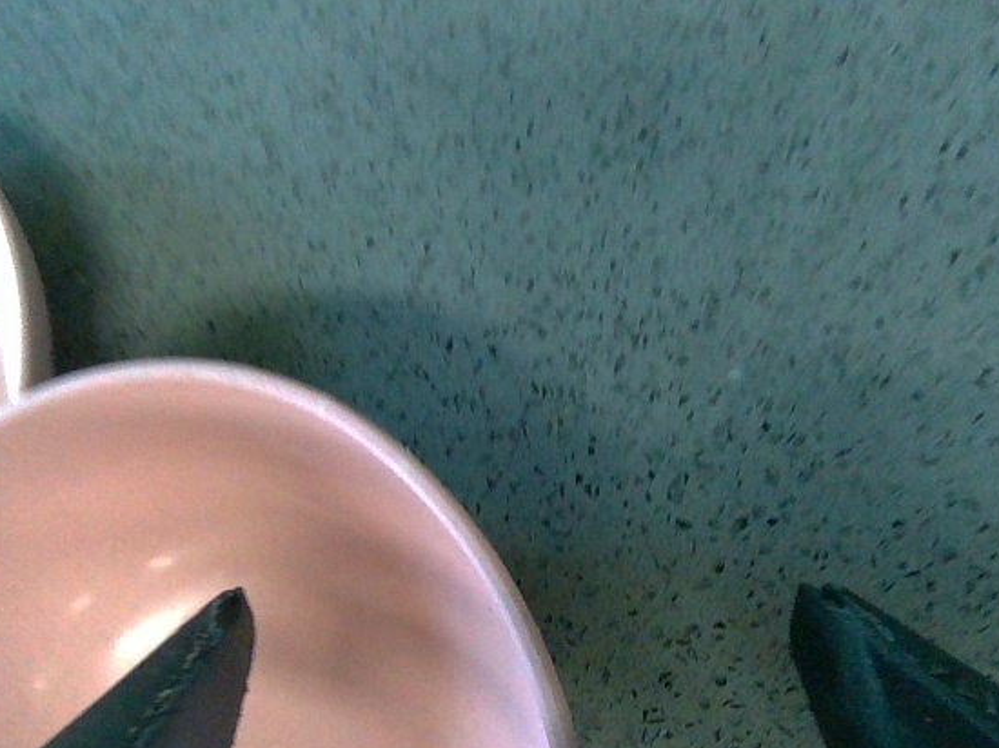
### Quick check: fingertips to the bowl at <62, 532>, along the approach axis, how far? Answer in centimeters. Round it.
4

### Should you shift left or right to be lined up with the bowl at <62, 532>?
left

